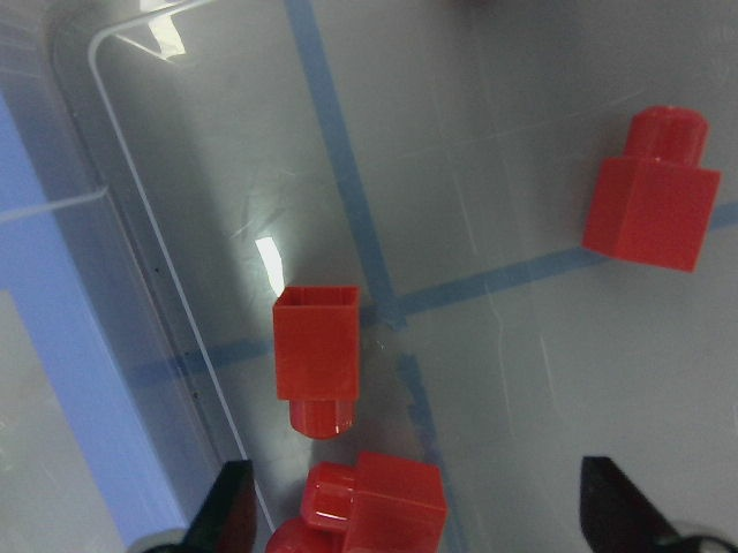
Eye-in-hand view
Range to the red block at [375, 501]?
around 21.1 cm
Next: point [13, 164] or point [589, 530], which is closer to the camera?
point [589, 530]
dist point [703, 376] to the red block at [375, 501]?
around 15.7 cm
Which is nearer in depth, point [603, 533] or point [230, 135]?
point [603, 533]
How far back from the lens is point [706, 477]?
around 25.1 cm
